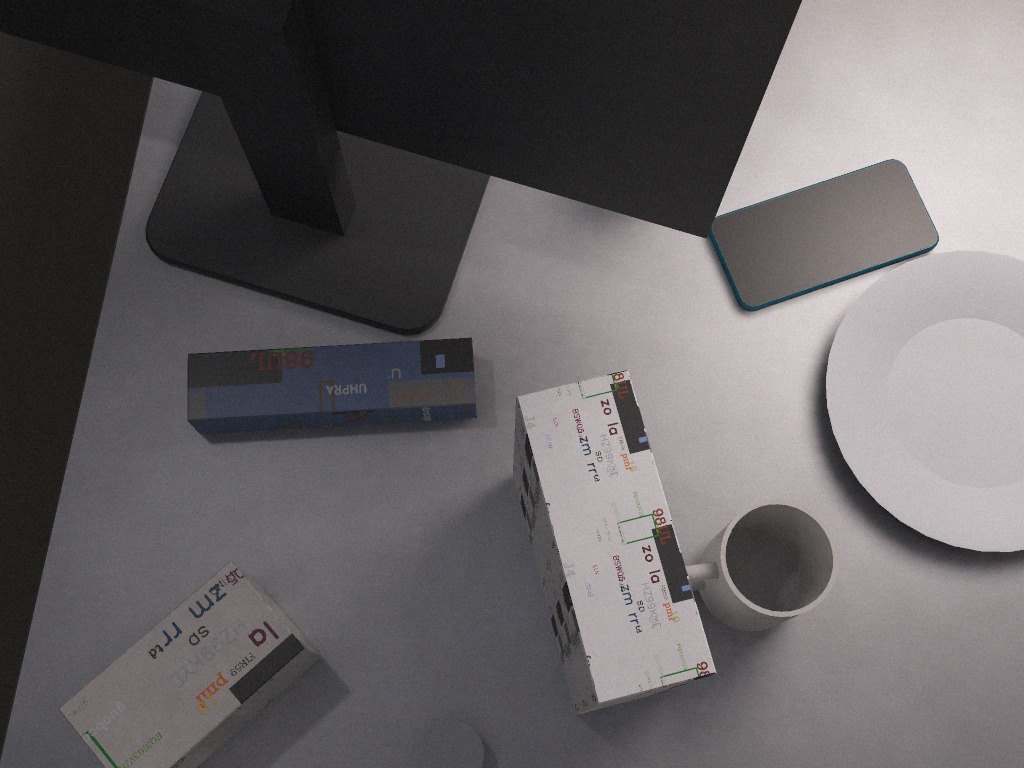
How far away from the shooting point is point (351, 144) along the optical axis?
3.026 ft

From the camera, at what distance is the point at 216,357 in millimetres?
848

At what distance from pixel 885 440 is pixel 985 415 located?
0.074m

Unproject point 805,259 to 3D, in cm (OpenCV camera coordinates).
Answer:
(20.7, -8.8, 90.3)

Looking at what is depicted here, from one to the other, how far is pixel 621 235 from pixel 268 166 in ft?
0.835

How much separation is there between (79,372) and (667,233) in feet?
2.806

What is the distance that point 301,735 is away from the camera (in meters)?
0.819

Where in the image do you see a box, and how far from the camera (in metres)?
(331, 386), 0.843 metres

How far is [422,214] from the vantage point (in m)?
0.908

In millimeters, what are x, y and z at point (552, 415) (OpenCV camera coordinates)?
(21, 17, 673)

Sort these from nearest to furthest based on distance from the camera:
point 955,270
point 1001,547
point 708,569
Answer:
1. point 708,569
2. point 1001,547
3. point 955,270

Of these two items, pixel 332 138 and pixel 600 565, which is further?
pixel 332 138

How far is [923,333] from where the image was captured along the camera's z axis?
89.3 centimetres

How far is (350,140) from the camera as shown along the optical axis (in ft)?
3.029

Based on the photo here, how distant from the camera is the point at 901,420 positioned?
875 millimetres

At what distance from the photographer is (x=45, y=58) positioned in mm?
1300

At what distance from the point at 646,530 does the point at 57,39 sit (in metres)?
0.481

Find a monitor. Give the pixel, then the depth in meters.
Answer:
(433, 91), 0.713 meters

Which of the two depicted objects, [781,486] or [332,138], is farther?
[781,486]
